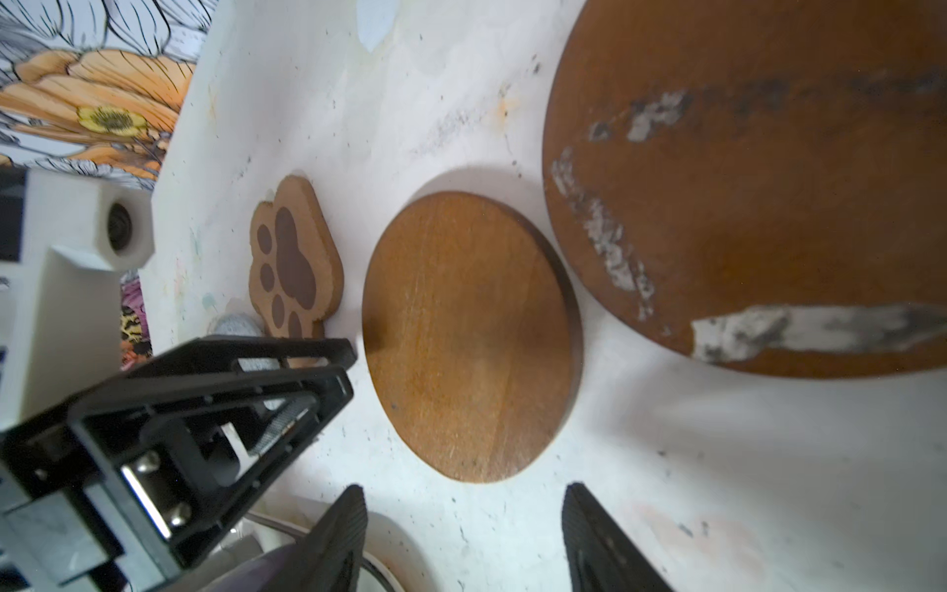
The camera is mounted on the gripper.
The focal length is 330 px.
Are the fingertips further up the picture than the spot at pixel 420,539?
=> Yes.
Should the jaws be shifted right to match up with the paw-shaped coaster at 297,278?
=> no
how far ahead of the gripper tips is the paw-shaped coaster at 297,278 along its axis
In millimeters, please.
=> Approx. 142 millimeters.
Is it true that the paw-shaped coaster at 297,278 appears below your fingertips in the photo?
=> No.
